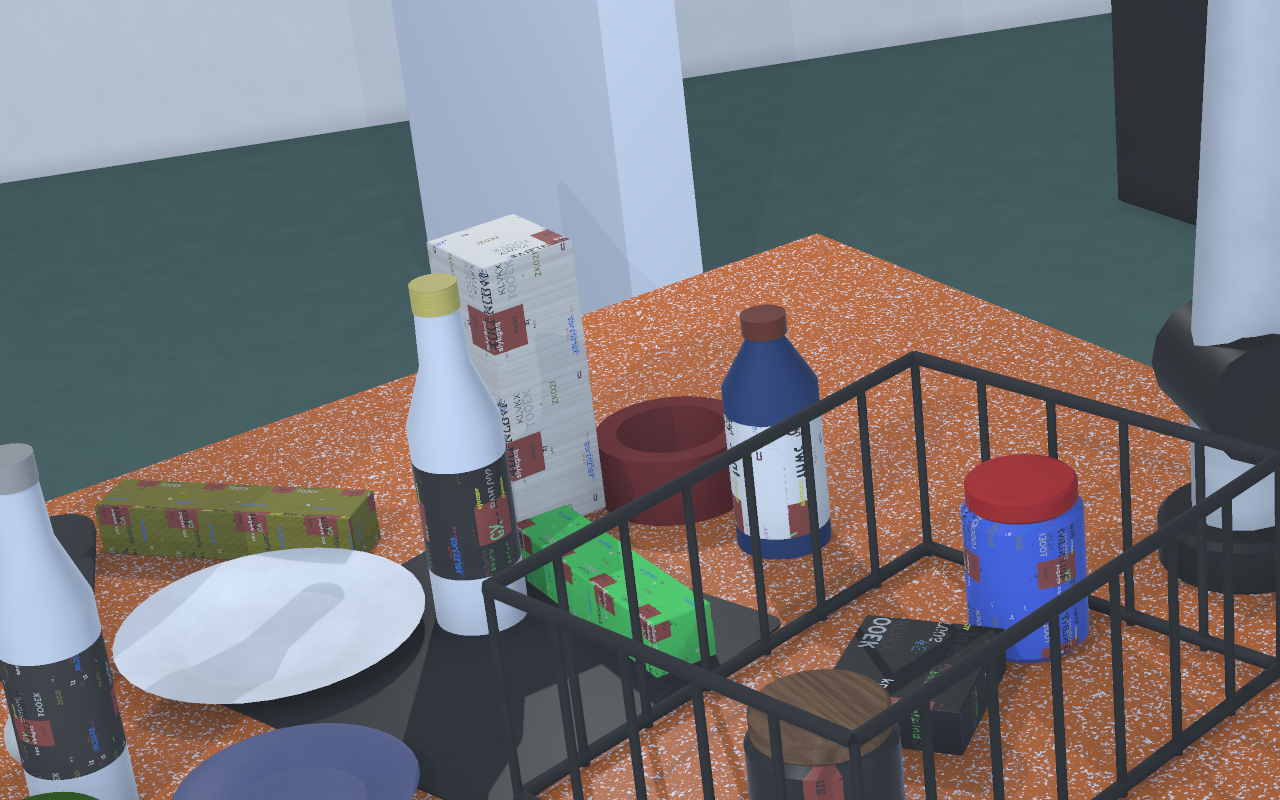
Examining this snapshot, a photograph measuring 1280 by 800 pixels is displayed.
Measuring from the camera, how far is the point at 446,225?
3772 millimetres

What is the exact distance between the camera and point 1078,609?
60.94 inches

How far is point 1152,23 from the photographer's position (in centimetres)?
387.6

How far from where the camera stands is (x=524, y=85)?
11.265ft

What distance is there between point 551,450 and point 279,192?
9.420 ft

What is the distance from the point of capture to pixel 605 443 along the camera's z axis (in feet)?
5.879

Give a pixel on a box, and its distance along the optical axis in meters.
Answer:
(529,356), 1.733 meters

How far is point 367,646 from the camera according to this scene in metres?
1.641

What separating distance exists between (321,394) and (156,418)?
236 millimetres

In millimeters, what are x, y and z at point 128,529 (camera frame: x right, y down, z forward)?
(-356, 90, 1814)

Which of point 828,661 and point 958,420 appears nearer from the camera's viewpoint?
point 828,661

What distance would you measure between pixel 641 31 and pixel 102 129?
1.803 metres

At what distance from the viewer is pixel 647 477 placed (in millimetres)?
1762

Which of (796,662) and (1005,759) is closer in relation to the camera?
(1005,759)

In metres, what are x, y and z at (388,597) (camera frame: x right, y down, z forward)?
(-0.164, 0.129, 1.697)

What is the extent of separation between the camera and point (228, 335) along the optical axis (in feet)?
13.009

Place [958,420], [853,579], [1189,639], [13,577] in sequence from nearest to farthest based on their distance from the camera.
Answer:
[13,577] → [1189,639] → [853,579] → [958,420]

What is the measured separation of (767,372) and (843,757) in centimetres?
40.3
